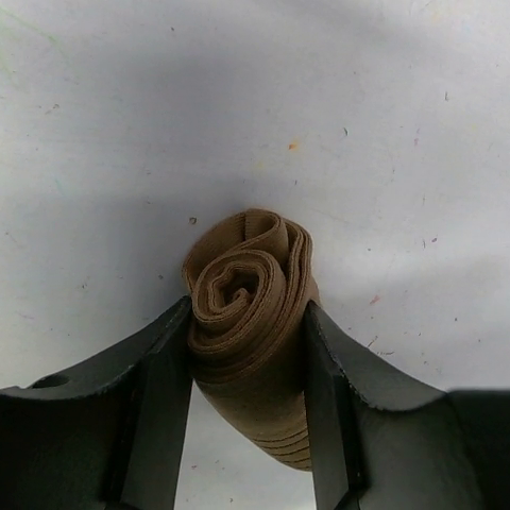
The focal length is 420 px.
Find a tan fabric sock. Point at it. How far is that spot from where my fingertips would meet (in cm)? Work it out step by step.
Where the fingertips would meet: at (249, 307), depth ≈ 14.9 cm
Tan fabric sock: at (248, 276), depth ≈ 13.7 cm
Ahead = object depth - fingertip depth = 13.7 - 14.9 = -1.2 cm
Right of the fingertips ≈ 0.0 cm
Down from the fingertips ≈ -1.1 cm
Straight-line distance = √(ahead² + right² + down²) = √((-1.2)² + 0.0² + (-1.1)²) = 1.6 cm
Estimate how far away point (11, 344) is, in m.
0.13
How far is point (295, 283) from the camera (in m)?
0.14
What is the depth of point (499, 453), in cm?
3.1
